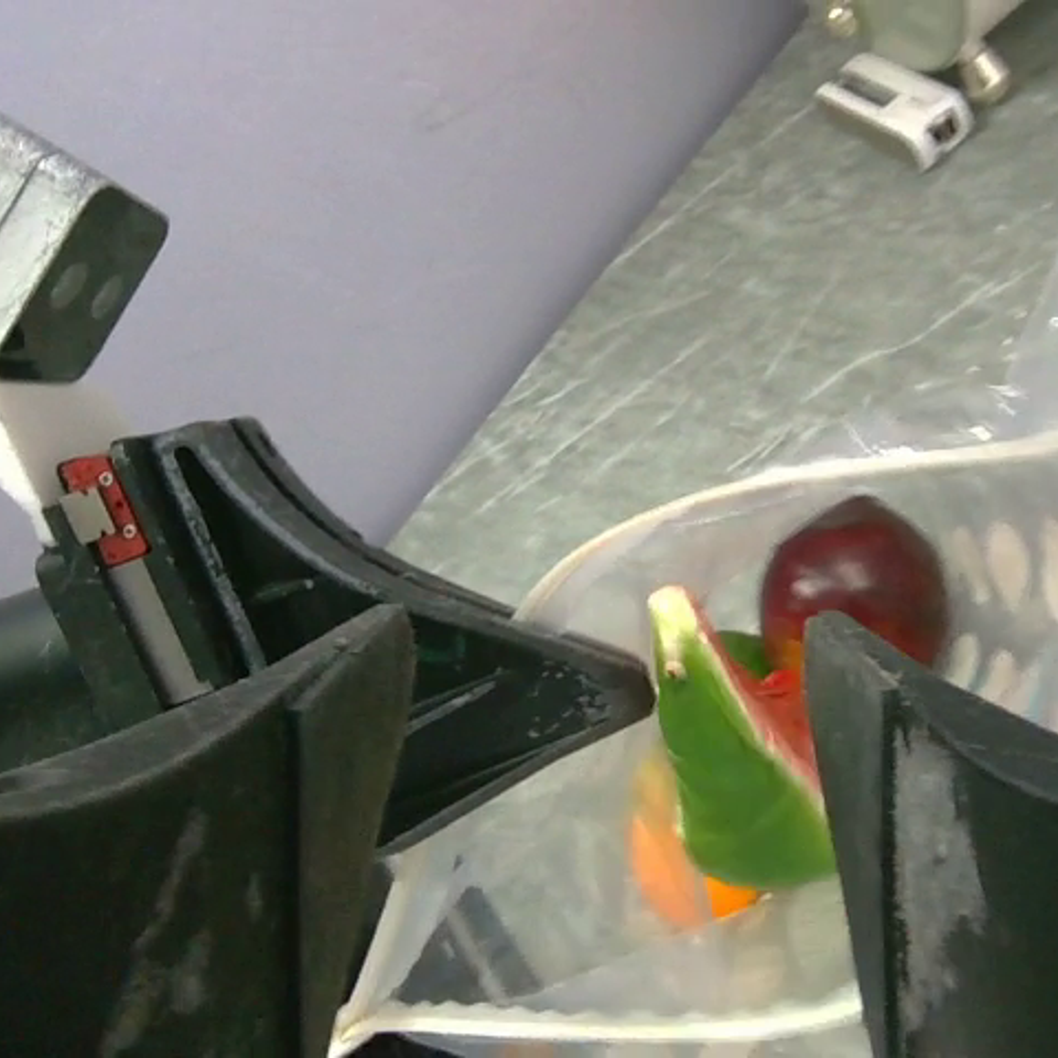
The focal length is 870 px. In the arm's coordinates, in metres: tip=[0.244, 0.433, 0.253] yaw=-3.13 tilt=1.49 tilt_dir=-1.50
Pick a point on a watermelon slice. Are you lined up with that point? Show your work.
Watermelon slice: at (743, 754)
Where the gripper would land if lowered straight down: (987, 875)
Offset right in the image ≈ -0.009 m
Offset up in the image ≈ -0.004 m
Image right, in the arm's axes = (cos(yaw), sin(yaw)) = (cos(-3.13), sin(-3.13)) = (-1.000, -0.012)
Image up, in the arm's axes = (-sin(yaw), cos(yaw)) = (0.012, -1.000)
Move = offset right × image right + offset up × image up = -0.009 × (-1.000, -0.012) + (-0.004) × (0.012, -1.000) = (0.009, 0.004) m
Goal = tip + move = (0.244, 0.433) + (0.009, 0.004) = (0.253, 0.437) m
Length of the move = √(0.009² + 0.004²) = 0.010 m
Lined up (within 0.02 m)? 0.010 < 0.02, so yes
